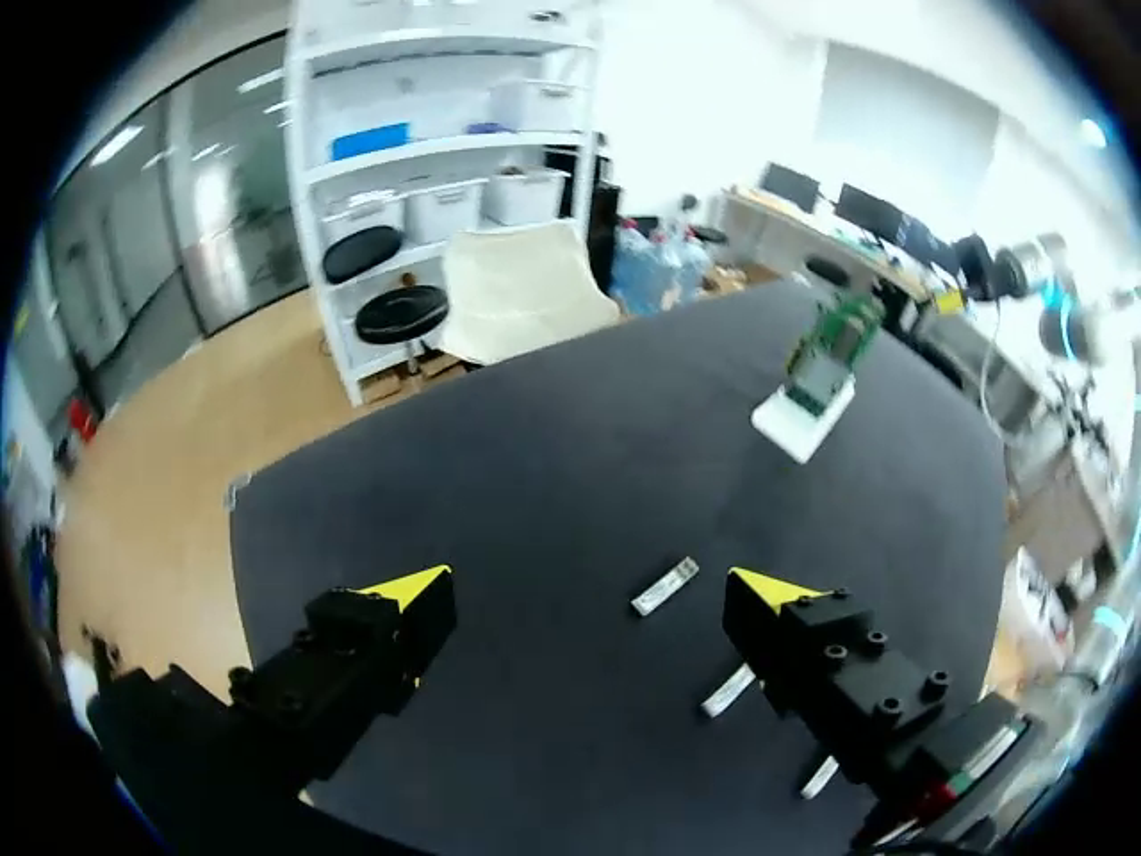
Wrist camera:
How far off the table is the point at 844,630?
The point at 844,630 is 18.6 centimeters above the table.
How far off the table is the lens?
The camera is 25.3 centimeters above the table.
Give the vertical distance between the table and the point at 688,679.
Relative to the table, the height of the point at 688,679 is 0.0 centimeters.
